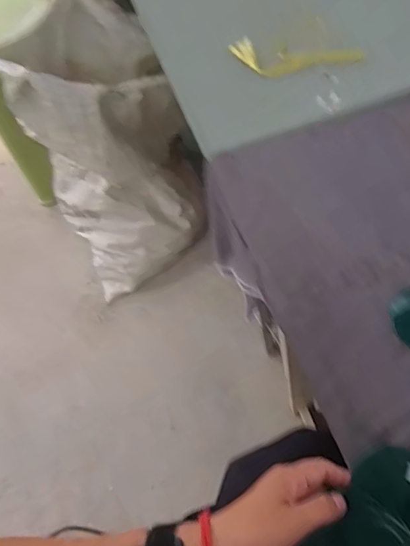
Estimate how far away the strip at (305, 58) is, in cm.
70.2
